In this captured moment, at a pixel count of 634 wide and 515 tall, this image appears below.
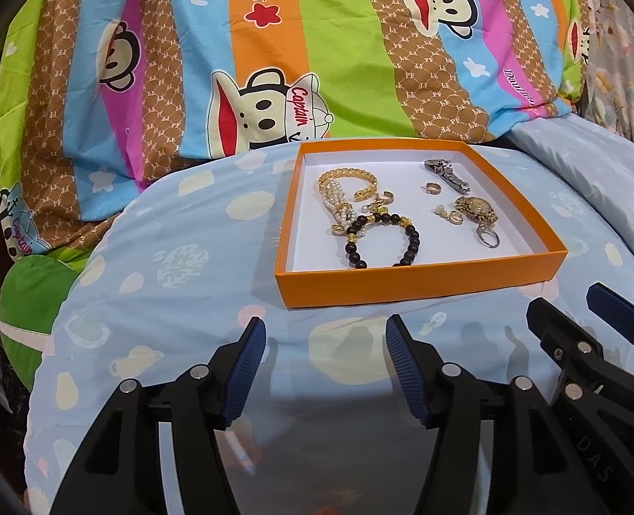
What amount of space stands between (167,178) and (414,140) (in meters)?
0.35

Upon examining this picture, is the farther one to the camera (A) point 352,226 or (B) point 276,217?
(B) point 276,217

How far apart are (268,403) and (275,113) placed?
39.5 centimetres

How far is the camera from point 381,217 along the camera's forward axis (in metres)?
0.20

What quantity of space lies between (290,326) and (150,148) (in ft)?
1.53

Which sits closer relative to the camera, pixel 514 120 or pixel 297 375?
pixel 297 375

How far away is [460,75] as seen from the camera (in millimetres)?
363

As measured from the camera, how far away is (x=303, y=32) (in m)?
0.34

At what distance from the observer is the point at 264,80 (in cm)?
36.0

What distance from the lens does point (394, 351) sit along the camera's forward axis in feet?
0.34

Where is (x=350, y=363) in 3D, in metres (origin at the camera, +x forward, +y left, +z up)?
(0.131, -0.017, -0.057)

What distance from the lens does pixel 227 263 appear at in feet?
0.64

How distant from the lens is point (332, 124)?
39.2 cm

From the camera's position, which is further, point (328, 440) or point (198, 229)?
point (198, 229)

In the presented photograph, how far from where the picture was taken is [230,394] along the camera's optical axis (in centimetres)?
7.2

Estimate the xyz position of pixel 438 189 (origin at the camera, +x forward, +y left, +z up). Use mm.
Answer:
(241, -125, 70)

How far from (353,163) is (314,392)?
25.1cm

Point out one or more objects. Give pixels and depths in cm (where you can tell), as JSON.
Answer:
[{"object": "striped monkey-print quilt", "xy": [282, 62], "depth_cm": 35.2}, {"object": "gold watch", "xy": [477, 210], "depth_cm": 19.3}, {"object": "light blue spotted cover", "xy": [164, 274], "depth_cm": 19.3}, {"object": "pearl strand", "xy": [339, 206]}, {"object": "silver watch band", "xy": [447, 174]}, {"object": "orange box", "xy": [413, 280], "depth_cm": 13.8}]
